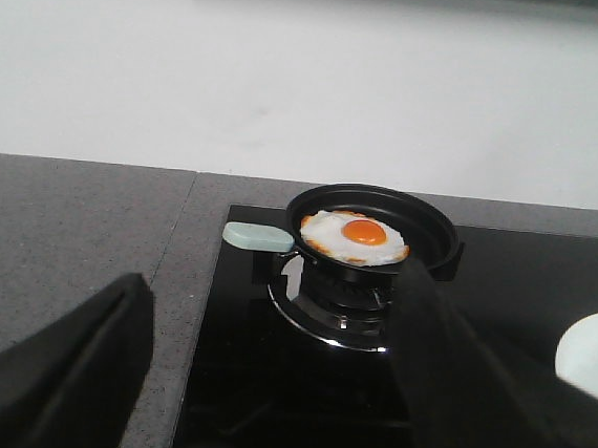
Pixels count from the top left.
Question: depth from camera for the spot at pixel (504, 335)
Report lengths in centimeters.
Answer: 51.0cm.

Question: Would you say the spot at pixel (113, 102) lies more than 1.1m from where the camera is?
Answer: No.

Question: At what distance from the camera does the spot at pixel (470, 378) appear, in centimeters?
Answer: 8.6cm.

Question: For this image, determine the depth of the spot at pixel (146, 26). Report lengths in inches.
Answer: 25.9in.

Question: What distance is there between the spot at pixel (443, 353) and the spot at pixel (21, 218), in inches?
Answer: 24.4in.

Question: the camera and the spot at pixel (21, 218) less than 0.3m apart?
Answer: No.

